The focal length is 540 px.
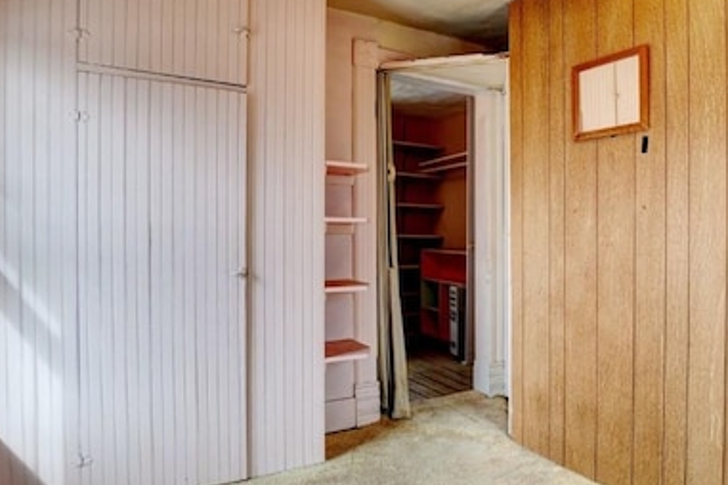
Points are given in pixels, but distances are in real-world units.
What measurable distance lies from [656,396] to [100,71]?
2845mm

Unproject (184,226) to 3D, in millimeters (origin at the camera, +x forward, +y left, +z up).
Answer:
(2696, 828, 72)

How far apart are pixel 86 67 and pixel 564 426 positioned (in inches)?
112

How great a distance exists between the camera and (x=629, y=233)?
2363 millimetres

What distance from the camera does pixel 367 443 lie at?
3.19 metres

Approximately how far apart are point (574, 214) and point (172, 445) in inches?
88.8

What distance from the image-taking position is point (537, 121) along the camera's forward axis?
2899 millimetres

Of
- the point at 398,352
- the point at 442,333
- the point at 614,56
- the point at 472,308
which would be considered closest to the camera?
the point at 614,56

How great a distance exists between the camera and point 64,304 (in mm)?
2507

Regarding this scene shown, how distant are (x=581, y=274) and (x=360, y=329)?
152cm

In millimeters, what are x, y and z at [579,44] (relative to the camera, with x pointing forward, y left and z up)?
(2634, -1097, 996)

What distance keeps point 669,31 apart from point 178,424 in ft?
9.33

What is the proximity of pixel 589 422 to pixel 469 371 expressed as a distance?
2.24m

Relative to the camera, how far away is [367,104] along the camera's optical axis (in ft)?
11.7

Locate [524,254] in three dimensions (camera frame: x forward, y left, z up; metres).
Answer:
(3.01, -0.93, -0.07)

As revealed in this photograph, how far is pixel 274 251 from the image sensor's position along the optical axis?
115 inches

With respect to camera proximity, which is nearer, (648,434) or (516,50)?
(648,434)

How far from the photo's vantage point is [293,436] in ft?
9.60

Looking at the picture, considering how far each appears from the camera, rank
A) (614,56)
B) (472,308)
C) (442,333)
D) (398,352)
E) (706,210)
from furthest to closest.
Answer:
(442,333), (472,308), (398,352), (614,56), (706,210)

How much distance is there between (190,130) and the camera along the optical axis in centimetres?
271

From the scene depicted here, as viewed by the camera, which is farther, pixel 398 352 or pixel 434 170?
pixel 434 170

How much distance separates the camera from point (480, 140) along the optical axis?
4.13 metres

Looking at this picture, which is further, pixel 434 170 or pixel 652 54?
pixel 434 170
